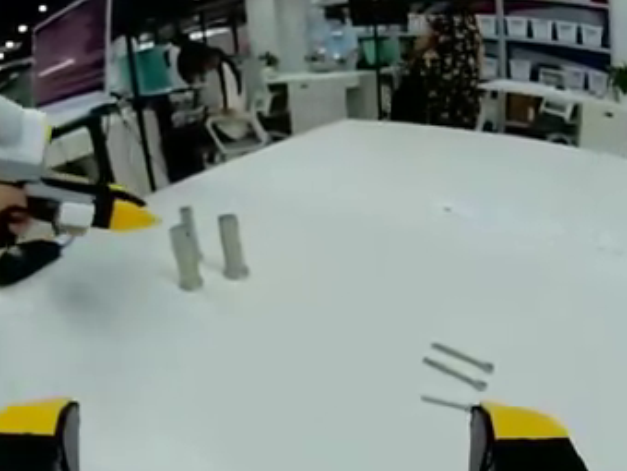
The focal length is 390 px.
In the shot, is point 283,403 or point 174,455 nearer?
point 174,455

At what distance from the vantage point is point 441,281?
36.8 cm

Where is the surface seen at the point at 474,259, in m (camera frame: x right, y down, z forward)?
(0.176, 0.026, 0.400)

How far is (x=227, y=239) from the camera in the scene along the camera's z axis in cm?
37.7

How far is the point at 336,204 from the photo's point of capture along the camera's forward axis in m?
0.56

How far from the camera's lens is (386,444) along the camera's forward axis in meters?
0.21

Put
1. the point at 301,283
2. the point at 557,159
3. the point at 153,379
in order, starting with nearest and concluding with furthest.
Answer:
the point at 153,379 < the point at 301,283 < the point at 557,159

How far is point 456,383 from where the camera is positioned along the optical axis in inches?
9.82

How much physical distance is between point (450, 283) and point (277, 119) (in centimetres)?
383.8

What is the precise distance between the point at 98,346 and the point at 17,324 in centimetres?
12.5

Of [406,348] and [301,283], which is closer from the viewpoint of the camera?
[406,348]

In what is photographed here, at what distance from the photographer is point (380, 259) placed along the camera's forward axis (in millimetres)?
414

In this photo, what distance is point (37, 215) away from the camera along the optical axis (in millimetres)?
295

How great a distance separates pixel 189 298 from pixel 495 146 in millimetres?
791

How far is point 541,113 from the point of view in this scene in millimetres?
3927

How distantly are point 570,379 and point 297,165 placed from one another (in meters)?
0.63

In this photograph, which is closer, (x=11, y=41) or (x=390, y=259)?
(x=390, y=259)

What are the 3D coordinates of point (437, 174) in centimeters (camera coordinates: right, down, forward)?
(22.5, -10.8, 67.2)

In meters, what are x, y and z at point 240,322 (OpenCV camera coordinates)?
(-0.062, 0.075, 0.328)

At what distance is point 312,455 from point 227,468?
5.1cm

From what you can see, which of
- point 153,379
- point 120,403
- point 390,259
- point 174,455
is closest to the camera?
point 174,455

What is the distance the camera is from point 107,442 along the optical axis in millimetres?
205

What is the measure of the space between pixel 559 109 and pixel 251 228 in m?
4.55
